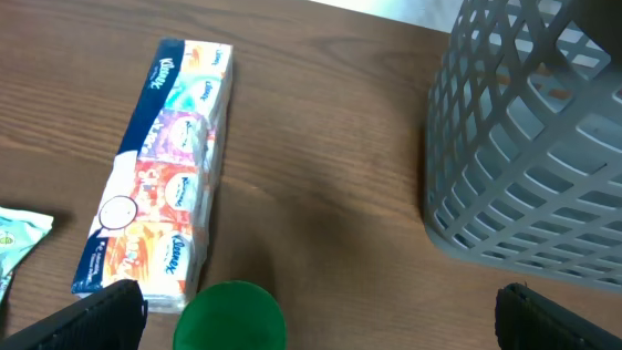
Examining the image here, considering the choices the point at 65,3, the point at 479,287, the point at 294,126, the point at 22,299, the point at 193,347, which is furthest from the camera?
the point at 65,3

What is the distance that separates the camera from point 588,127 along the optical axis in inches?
6.52

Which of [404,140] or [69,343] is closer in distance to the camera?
[69,343]

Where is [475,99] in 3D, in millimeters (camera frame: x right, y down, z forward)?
(113, -52, 244)

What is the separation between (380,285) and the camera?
12.74 inches

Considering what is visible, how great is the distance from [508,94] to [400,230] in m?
0.189

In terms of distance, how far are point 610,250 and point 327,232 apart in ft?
0.720

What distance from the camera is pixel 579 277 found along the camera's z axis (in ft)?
1.008

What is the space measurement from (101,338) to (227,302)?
0.145 meters

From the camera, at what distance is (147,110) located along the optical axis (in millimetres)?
321

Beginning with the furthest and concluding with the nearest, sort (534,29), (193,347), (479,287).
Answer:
(479,287)
(193,347)
(534,29)

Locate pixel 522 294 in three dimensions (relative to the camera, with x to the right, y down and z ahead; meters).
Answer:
(0.050, 0.028, 0.083)

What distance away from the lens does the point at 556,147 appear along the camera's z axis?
0.179 metres

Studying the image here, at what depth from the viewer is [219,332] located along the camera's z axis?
0.692ft

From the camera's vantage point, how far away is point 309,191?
0.367 meters

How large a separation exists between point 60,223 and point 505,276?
0.412 m

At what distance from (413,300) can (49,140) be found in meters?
0.382

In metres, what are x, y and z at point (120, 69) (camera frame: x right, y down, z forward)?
(-0.222, -0.123, 0.422)

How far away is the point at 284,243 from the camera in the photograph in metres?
0.334

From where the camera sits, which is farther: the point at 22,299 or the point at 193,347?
the point at 22,299

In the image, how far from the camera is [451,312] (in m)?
0.318

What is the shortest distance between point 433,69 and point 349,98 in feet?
0.478

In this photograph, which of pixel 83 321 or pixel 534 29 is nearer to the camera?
pixel 83 321
